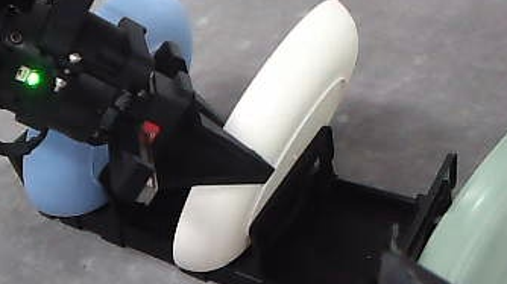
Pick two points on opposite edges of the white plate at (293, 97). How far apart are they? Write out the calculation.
Actual size ≈ 18.0 cm
Opposite edges: (180, 267), (348, 13)
Apparent size = √((348 - 180)² + (267 - 13)²) = 305 px
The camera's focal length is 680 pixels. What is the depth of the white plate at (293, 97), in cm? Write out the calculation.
Distance from the camera = focal length × actual size / apparent size = 680 × 18.0 / 305 = 40.1 cm
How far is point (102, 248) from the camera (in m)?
0.55
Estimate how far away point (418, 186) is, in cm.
51.7
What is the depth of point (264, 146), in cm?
36.5
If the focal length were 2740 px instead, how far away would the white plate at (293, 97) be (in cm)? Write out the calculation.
Distance from the camera = focal length × actual size / apparent size = 2740 × 18.0 / 305 = 161.7 cm
